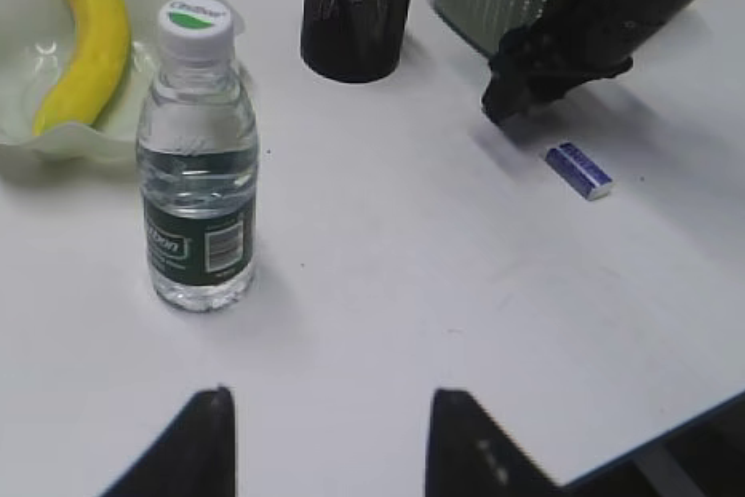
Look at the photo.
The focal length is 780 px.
Relative to the gripper, the bottle @ (197,151) is on the left.
To center on the eraser @ (566,160), the arm must translate right.
